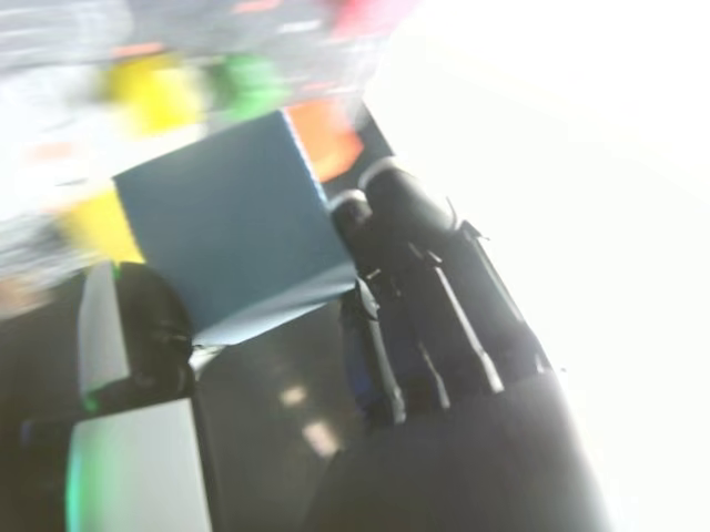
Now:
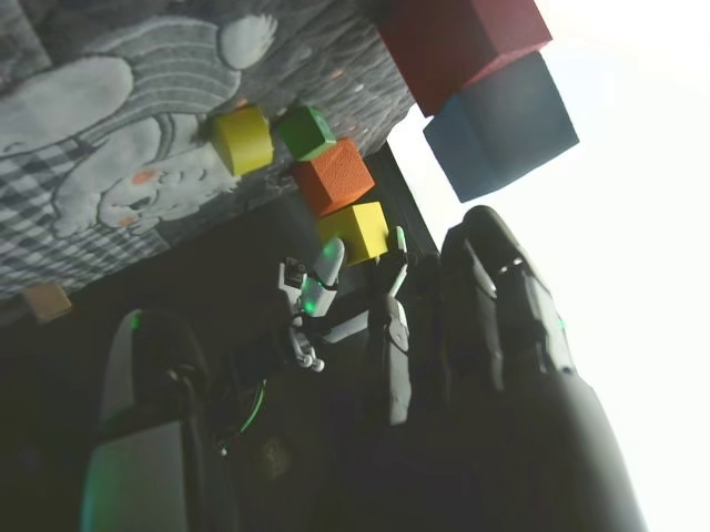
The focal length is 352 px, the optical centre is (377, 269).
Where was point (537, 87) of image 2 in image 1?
out of view
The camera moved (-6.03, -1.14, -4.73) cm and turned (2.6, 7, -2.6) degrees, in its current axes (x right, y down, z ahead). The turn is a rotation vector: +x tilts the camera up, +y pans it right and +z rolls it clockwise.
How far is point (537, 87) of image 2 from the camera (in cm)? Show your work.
In image 1: out of view, so can't triangulate
Depth by eye ≈ 19.2 cm
